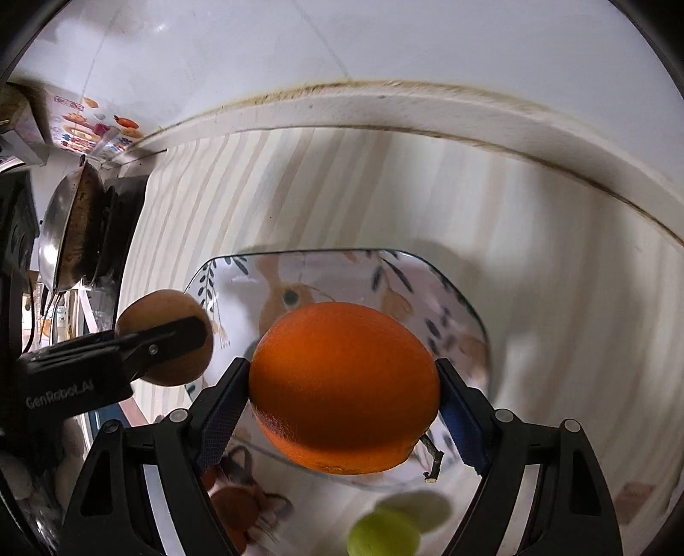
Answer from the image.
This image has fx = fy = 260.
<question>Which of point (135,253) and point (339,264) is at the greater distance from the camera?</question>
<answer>Point (135,253).</answer>
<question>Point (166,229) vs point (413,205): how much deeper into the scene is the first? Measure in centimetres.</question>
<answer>14.7 cm.</answer>
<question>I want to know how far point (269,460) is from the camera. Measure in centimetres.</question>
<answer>20.7 cm.</answer>
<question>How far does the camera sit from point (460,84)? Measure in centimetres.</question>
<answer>12.1 cm.</answer>
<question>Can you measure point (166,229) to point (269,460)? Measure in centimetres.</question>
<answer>33.6 cm.</answer>
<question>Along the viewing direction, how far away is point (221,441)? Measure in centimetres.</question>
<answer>7.1 cm.</answer>
